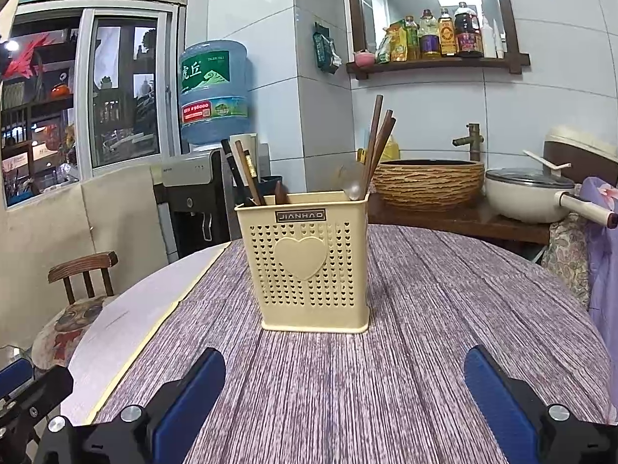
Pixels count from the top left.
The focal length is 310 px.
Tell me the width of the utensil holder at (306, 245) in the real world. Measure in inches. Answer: 5.2 inches
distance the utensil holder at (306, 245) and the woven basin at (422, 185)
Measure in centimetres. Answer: 61.4 centimetres
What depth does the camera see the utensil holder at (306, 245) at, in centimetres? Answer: 31.3 centimetres
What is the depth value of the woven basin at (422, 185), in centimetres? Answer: 83.2 centimetres
